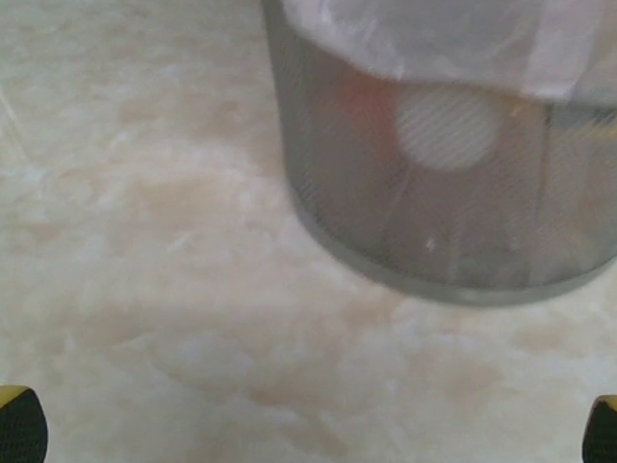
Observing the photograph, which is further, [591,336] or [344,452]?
[591,336]

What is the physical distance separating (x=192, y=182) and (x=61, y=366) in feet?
0.432

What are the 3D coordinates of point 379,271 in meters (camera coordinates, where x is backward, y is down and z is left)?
(-0.279, 0.020, -0.036)

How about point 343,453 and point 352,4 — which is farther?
point 343,453

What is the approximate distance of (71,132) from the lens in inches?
14.70

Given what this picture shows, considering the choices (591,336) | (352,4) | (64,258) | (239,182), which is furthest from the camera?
(239,182)

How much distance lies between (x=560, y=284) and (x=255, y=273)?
0.155 metres

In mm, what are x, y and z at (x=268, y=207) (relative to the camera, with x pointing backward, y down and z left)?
(-324, -14, 24)

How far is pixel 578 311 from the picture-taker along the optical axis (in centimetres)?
27.3

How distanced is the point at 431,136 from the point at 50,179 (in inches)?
9.91

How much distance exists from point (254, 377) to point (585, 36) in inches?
7.50

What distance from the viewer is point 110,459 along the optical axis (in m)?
0.231

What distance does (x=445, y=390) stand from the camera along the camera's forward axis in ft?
0.812

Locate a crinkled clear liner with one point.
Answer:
[499, 7]

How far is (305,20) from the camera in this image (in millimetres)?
157

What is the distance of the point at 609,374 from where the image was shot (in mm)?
250

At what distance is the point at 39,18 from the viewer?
477 mm

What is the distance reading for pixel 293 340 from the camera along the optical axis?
266mm
